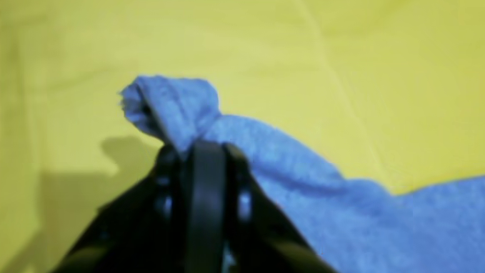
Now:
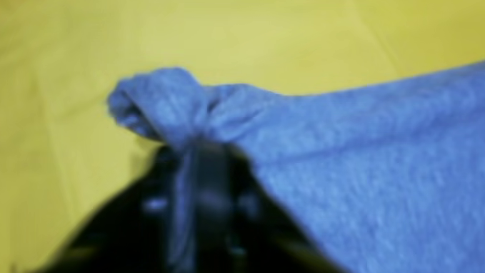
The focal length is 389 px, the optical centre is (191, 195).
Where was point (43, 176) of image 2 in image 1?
[11, 146]
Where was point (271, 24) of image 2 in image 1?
[250, 46]
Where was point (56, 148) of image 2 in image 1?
[29, 121]
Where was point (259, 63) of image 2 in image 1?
[236, 79]
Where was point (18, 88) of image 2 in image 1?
out of view
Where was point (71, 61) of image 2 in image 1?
[55, 42]
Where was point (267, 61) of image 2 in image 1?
[243, 78]
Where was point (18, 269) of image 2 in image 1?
out of view
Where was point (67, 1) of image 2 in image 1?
out of view
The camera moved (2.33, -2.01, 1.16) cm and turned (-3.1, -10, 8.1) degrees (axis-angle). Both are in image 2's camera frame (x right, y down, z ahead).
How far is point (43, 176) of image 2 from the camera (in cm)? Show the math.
Match in image 1: (11, 146)
Lens distortion: small
Corrected for the turn = (11, 146) rotated by (3.1, 10, -8.1) degrees = (81, 148)
Disparity in x = 81 - 43 = 38 px
Pixels from centre = 81 - 191 = -110 px
Depth = (focal length * move right - pixels from centre * move ahead) / disparity = (389 * 2.33 - (-110) * 1.16) / 38 = (906.37 - (-127.6)) / 38 = 1033.97 / 38 = 27.2 cm
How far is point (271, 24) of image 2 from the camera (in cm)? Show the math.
Match in image 1: (250, 46)
Lens distortion: small
Corrected for the turn = (250, 46) rotated by (3.1, 10, -8.1) degrees = (299, 3)
Disparity in x = 299 - 271 = 28 px
Pixels from centre = 299 - 191 = 108 px
Depth = (focal length * move right - pixels from centre * move ahead) / disparity = (389 * 2.33 - 108 * 1.16) / 28 = (906.37 - 125.28) / 28 = 781.09 / 28 = 27.9 cm
